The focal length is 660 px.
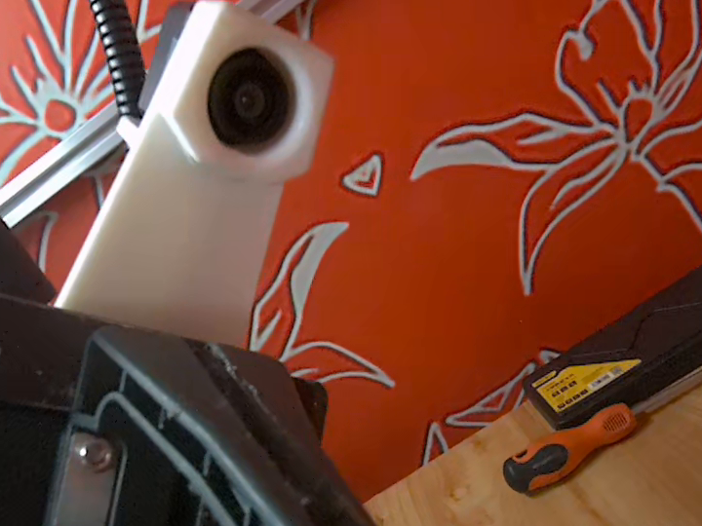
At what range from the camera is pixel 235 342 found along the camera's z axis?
157 mm

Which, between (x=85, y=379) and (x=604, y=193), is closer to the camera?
(x=85, y=379)

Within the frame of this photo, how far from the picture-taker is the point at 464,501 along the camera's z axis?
58.0 centimetres

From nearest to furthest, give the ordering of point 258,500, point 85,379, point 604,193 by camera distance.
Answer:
point 258,500
point 85,379
point 604,193

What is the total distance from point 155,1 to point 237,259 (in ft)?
1.643

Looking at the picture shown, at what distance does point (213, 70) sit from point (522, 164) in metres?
0.558

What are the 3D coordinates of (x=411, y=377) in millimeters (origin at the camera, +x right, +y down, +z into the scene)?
(62, 116, 698)

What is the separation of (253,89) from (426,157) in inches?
20.09

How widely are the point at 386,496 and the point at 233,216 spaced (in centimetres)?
54.5

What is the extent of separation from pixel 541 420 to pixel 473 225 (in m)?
0.188

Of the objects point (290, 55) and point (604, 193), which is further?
point (604, 193)

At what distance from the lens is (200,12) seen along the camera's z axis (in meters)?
0.147

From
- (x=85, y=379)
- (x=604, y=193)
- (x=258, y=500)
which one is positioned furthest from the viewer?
(x=604, y=193)

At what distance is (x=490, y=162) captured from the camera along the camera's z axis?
0.661 metres

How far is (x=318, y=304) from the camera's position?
666 mm

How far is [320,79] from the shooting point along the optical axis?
0.501 feet

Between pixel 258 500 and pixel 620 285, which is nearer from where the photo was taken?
pixel 258 500

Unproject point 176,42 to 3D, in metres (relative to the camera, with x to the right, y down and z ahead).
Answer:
(-0.041, -0.047, 0.155)

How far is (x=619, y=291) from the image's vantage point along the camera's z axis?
2.325ft

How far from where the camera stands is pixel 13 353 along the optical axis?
13.2 centimetres

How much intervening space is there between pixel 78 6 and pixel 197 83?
0.511 metres

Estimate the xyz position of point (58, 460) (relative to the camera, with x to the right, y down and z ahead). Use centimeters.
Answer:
(-6.4, 4.0, 13.4)

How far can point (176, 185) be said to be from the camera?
148 millimetres
